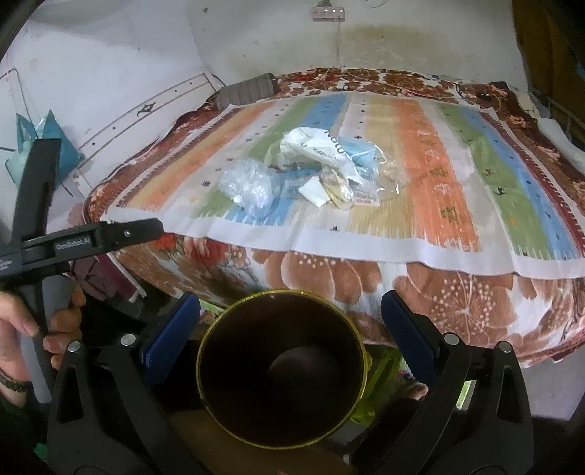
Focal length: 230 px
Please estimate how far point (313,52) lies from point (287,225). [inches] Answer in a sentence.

As the crow flies, point (313,52) to point (287,225) is 48.2 in.

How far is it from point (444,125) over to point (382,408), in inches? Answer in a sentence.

Between point (444,125) and point (382,408), the distance is 31.6 in.

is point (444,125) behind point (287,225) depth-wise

Yes

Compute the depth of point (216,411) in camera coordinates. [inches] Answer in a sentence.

Point (216,411) sits 8.8 in from the camera.

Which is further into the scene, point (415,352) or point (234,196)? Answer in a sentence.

Looking at point (415,352) and point (234,196), the one further back is point (234,196).

